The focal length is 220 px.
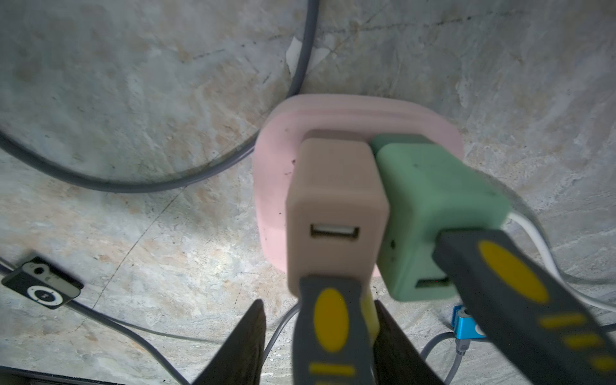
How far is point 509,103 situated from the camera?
0.391ft

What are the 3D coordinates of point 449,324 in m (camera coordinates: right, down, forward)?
(0.137, 0.125, 0.217)

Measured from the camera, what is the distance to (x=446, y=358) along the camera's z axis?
0.250 metres

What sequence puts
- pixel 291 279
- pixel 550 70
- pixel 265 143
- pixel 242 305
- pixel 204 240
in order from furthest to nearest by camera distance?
pixel 242 305 > pixel 204 240 > pixel 550 70 > pixel 265 143 > pixel 291 279

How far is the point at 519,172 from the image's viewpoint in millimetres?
139

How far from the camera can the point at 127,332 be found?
21.6cm

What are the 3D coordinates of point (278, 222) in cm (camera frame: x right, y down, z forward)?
(-1.8, 1.5, 11.0)

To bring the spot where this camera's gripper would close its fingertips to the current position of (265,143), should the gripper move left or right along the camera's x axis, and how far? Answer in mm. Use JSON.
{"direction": "left", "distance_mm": 21}

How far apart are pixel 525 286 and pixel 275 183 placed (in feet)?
0.282

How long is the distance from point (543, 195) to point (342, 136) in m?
0.158

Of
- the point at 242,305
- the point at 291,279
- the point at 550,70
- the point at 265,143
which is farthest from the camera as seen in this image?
the point at 242,305

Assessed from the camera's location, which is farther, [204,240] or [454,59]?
[204,240]

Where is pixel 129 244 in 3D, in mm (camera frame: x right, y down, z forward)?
(-139, 38, 163)

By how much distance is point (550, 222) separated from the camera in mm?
158

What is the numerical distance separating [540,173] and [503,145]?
0.036m

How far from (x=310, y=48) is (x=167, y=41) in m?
0.069

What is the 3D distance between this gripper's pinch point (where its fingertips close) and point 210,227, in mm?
100

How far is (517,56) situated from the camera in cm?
10.9

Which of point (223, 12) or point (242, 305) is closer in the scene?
point (223, 12)

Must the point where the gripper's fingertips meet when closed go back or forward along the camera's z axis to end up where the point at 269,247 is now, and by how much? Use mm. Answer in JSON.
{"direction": "forward", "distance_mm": 24}

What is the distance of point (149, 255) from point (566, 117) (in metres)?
0.289

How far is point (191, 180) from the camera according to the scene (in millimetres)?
136

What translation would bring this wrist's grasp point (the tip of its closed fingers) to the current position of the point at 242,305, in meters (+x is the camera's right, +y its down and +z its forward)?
(-0.066, 0.049, 0.104)

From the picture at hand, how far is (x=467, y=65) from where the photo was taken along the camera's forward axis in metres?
0.110

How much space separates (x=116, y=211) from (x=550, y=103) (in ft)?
0.901

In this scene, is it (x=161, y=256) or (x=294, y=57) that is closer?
(x=294, y=57)

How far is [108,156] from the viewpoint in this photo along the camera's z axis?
13.0 centimetres
